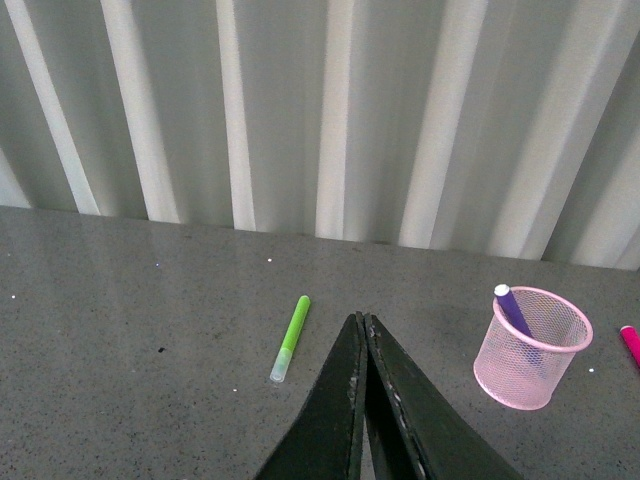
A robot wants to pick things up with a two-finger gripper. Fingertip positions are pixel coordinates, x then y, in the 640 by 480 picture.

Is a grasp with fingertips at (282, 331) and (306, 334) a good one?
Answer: Yes

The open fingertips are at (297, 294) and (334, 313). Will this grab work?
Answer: No

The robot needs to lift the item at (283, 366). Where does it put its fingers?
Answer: [[279, 333], [307, 338]]

